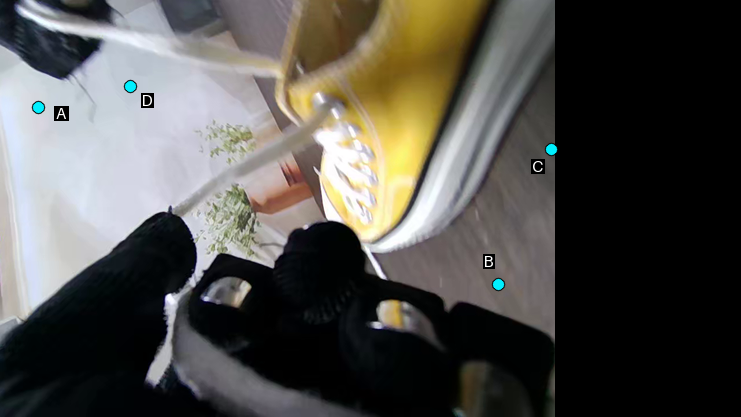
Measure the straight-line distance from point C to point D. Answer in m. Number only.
0.688
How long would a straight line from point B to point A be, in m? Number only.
0.773
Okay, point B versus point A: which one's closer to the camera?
point B
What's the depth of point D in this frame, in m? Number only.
0.630
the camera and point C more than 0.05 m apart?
yes
